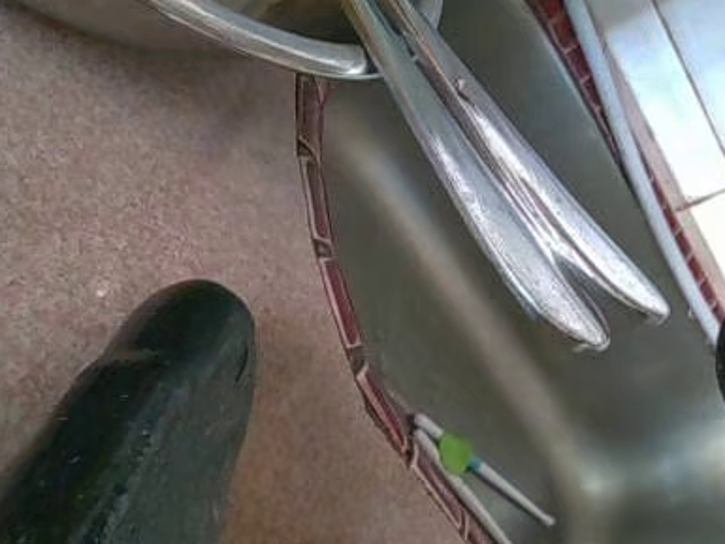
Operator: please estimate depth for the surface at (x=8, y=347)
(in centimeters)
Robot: 9.1 cm.
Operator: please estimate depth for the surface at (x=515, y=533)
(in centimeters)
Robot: 47.8 cm.
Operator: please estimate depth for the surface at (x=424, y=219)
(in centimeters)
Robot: 46.9 cm.
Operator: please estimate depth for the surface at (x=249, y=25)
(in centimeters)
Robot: 10.5 cm.
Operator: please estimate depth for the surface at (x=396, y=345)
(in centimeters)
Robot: 44.1 cm.
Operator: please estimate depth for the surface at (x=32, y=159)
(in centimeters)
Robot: 10.3 cm.
